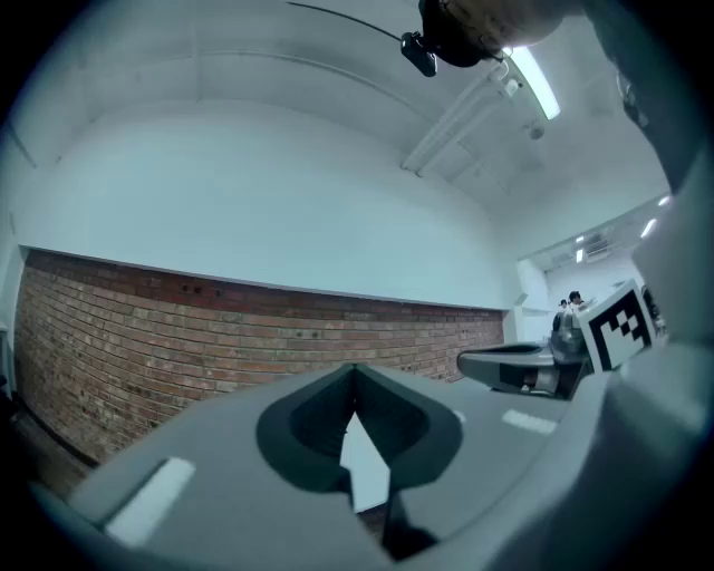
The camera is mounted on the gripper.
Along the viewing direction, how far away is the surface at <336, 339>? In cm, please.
92.4 cm
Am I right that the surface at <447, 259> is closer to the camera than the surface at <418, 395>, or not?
no
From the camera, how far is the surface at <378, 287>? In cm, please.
96.4 cm
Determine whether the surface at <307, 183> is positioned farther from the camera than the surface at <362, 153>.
no
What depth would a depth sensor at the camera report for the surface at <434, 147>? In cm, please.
128.8 cm
